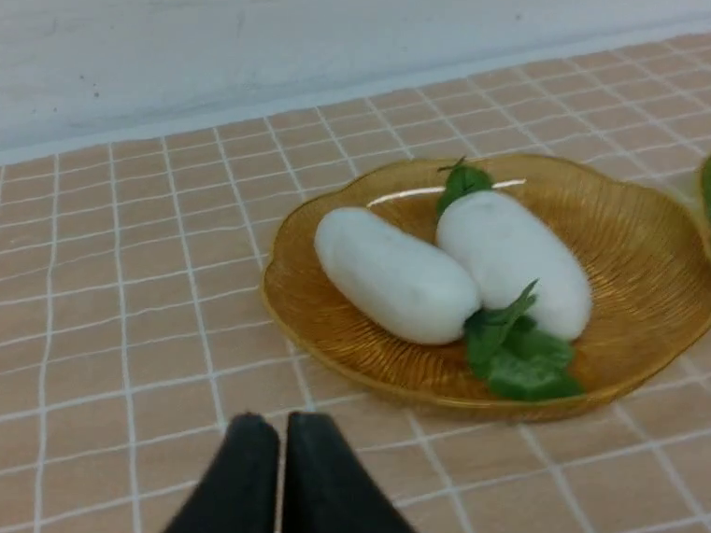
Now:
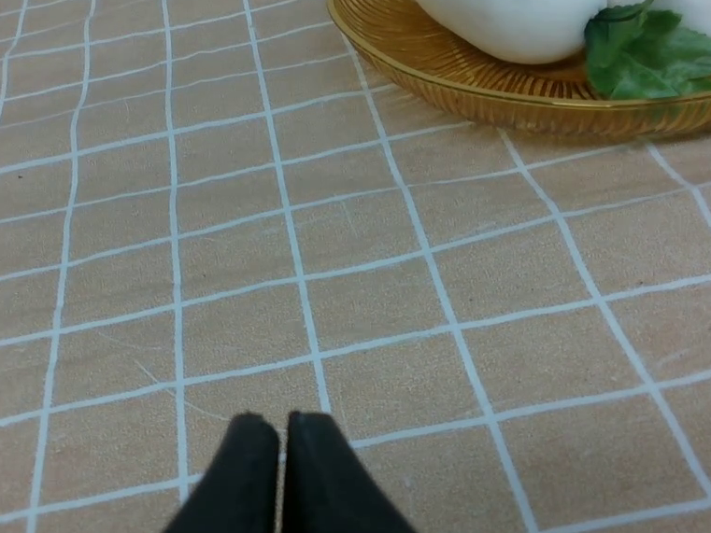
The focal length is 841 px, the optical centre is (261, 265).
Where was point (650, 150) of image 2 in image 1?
[522, 429]
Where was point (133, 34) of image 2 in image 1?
[91, 286]
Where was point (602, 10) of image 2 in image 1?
[476, 312]
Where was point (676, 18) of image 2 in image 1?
[533, 322]
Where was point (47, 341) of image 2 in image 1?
out of view
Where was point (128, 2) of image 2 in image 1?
[86, 253]
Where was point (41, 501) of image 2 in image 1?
out of view
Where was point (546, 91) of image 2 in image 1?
[437, 368]
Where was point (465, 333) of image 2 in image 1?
out of view
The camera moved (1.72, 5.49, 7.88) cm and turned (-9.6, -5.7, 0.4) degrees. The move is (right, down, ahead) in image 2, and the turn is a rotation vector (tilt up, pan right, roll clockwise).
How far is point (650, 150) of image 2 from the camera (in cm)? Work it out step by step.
Same point in image 1: (522, 429)
Lens distortion: small
Without the rotation = (522, 429) rotated by (9.6, 5.7, -0.4) degrees = (612, 287)
Shift in y = 287 − 150 = 137 px
Pixels from centre = 287 − 265 = 22 px
Depth = (focal length × move down − pixels from centre × move ahead) / shift = (841 × 5.49 − 22 × 7.88) / 137 = (4617.09 − 173.36) / 137 = 4443.73 / 137 = 32.4 cm
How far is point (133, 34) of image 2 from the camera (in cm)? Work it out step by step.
Same point in image 1: (91, 286)
Lens distortion: small
Without the rotation = (91, 286) rotated by (9.6, 5.7, -0.4) degrees = (175, 146)
Shift in y = 146 − 34 = 112 px
Pixels from centre = 146 − 265 = -119 px
Depth = (focal length × move down − pixels from centre × move ahead) / shift = (841 × 5.49 − (-119) × 7.88) / 112 = (4617.09 − (-937.72)) / 112 = 5554.81 / 112 = 49.6 cm
